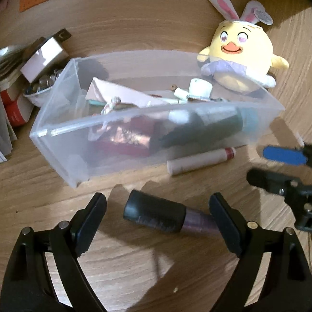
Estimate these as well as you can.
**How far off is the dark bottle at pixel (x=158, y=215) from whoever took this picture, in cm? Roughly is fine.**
approximately 10 cm

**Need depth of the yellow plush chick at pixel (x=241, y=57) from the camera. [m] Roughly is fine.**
approximately 0.20 m

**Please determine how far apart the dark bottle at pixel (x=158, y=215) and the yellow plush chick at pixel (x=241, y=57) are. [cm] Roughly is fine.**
approximately 30 cm

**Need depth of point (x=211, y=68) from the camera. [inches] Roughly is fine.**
approximately 9 in

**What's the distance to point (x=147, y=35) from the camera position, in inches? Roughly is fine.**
approximately 9 in

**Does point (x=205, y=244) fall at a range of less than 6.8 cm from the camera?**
no

